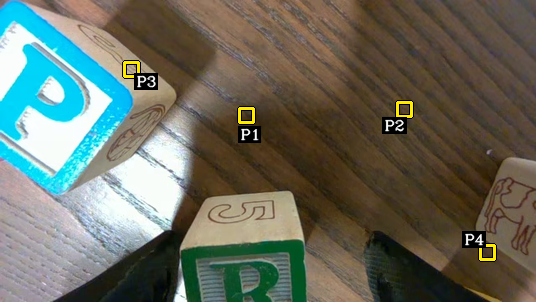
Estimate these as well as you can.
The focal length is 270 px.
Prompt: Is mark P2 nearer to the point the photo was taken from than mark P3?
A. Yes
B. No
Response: B

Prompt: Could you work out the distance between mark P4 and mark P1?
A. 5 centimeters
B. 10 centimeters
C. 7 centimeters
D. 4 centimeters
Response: B

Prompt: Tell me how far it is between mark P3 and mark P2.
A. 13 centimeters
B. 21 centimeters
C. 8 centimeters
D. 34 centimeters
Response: C

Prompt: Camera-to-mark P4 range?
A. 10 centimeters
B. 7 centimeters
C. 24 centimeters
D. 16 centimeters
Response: A

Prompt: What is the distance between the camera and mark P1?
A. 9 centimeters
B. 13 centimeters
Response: A

